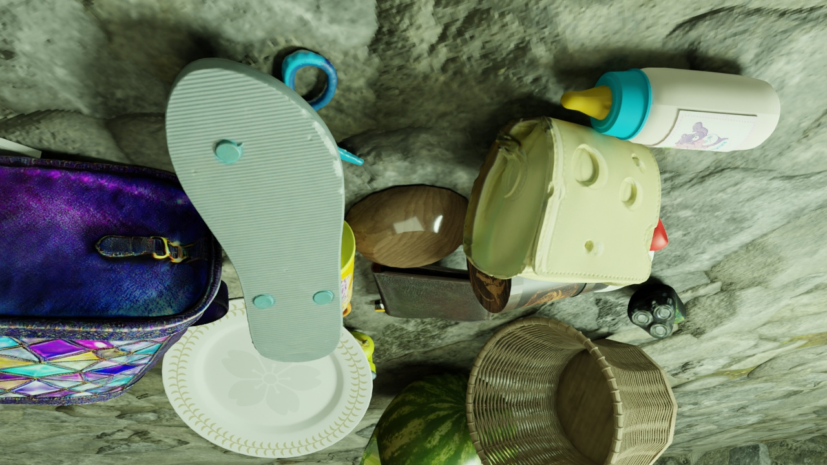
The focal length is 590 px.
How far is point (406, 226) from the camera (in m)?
0.511
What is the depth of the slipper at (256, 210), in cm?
41.8
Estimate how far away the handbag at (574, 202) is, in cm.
41.7
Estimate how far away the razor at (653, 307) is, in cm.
72.4
